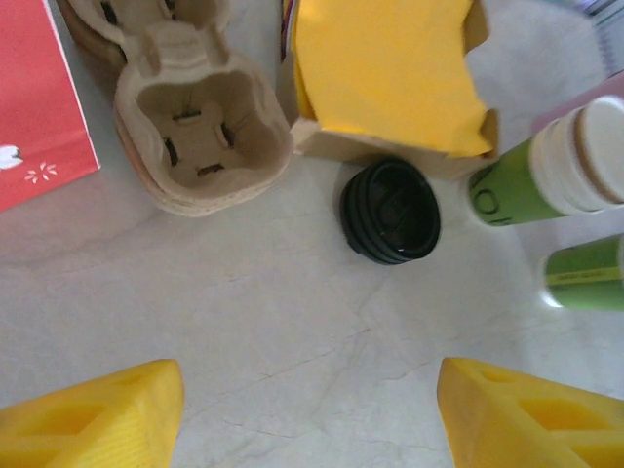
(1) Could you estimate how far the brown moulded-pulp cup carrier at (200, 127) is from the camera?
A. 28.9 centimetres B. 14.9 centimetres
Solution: A
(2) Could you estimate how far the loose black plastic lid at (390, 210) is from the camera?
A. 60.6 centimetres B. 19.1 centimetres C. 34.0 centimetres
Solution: C
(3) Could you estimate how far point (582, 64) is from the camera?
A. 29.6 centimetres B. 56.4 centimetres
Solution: B
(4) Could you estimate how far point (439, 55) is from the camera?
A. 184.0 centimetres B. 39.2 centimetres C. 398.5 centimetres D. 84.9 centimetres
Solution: B
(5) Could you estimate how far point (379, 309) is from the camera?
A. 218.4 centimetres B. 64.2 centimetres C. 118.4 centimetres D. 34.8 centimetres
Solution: D
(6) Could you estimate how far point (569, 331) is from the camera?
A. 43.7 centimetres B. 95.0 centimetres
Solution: A
